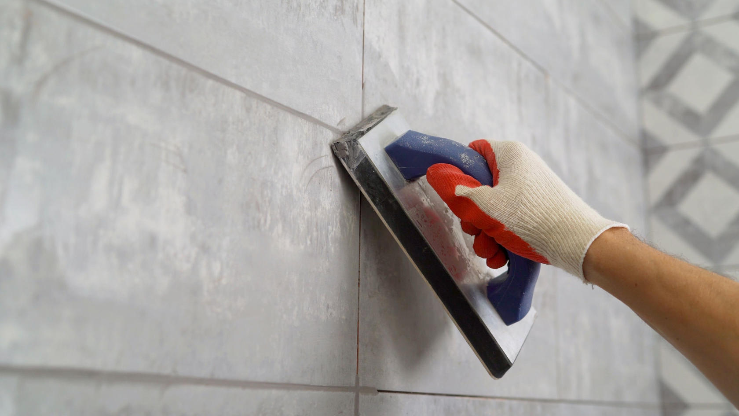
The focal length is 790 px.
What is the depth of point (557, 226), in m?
0.657
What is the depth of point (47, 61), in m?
0.562
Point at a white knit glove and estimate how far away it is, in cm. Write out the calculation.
Position in the image: (521, 208)
Endpoints: (433, 165), (590, 244)
Size in the image = sqrt((590 - 433)^2 + (244 - 165)^2) = 176 px
Real size: about 15.0 cm
Depth = focal length * real size / size in the image = 790 * 15.0 / 176 = 67.3 cm
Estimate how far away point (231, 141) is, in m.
0.655
